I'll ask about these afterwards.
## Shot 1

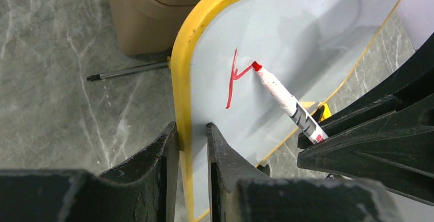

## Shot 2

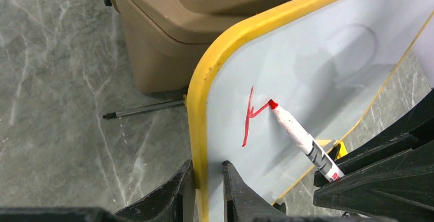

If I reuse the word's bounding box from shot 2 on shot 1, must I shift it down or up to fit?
up
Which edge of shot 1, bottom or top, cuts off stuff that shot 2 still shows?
top
